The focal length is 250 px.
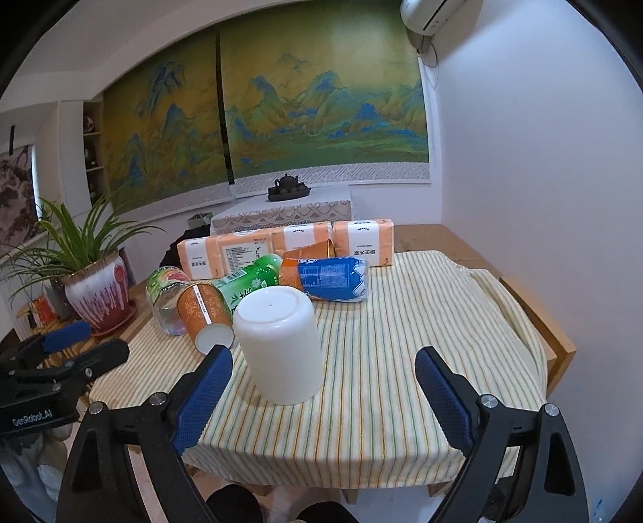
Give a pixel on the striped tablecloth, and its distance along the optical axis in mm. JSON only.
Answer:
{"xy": [422, 329], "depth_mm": 296}

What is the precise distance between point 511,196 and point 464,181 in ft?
1.603

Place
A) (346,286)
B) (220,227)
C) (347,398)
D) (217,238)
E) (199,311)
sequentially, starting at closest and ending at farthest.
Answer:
1. (347,398)
2. (199,311)
3. (346,286)
4. (217,238)
5. (220,227)

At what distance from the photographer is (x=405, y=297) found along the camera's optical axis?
1.202 feet

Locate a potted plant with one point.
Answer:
(96, 293)

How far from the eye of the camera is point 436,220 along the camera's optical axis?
1.749 m

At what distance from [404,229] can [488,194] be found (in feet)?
2.436

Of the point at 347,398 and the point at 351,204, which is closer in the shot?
the point at 347,398

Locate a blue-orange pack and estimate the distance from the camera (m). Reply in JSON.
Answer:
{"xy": [330, 277], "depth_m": 0.342}

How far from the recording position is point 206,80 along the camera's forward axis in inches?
51.46

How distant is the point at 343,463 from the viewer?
0.531 ft

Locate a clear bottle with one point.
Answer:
[166,290]

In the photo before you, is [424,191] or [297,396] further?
[424,191]

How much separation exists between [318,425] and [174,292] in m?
0.256

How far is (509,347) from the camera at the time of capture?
23.1 centimetres

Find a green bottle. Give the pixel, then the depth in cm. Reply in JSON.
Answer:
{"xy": [252, 281], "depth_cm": 35.8}

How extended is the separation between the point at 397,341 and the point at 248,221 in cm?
103.6

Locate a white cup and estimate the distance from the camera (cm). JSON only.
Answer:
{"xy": [281, 345], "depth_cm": 18.7}

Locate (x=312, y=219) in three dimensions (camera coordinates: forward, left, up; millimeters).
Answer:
(1115, 46, 270)

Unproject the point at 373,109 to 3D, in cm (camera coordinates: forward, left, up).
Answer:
(141.3, -35.3, 117.9)

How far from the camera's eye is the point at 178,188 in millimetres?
1737

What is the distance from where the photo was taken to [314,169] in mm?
1661

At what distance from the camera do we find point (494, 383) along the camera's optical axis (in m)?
0.192
